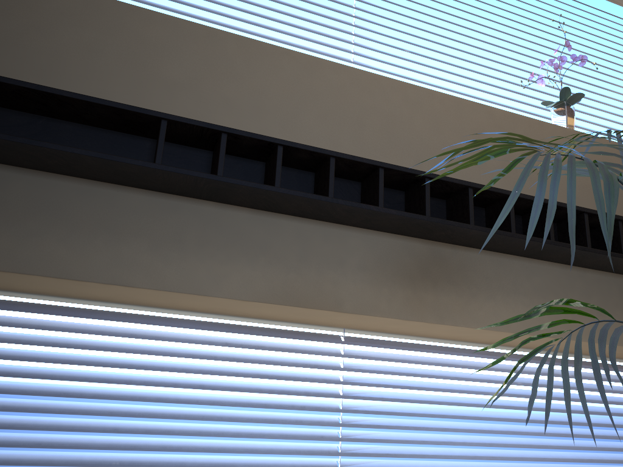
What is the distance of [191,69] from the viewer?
2179 mm

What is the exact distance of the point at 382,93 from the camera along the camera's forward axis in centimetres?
249

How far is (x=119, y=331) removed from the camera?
215 cm

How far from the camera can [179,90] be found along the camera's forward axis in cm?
213

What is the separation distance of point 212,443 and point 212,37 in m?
1.67

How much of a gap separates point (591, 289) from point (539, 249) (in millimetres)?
457

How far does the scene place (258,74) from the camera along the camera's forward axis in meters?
2.28

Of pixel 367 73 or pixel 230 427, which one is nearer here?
pixel 230 427

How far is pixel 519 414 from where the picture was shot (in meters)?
2.75

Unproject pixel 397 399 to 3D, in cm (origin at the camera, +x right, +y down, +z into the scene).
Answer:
(40, 70, 250)

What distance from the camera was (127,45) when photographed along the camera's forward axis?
2.10m

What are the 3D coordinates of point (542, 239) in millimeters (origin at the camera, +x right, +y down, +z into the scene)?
(999, -37, 2334)

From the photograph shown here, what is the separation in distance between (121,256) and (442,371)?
5.34ft

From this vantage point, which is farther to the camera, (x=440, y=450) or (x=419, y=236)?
(x=440, y=450)

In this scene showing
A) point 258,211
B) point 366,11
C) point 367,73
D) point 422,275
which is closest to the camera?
point 258,211

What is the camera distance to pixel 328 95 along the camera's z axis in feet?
7.82

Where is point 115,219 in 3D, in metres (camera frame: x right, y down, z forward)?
(-0.70, -0.10, 1.91)

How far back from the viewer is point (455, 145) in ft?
8.43

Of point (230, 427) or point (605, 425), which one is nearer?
point (230, 427)

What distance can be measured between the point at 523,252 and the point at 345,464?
4.07 feet

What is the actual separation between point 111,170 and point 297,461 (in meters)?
1.39

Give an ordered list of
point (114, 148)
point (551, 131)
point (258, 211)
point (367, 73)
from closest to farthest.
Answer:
point (114, 148) → point (258, 211) → point (367, 73) → point (551, 131)

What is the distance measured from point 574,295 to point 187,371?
1828 millimetres
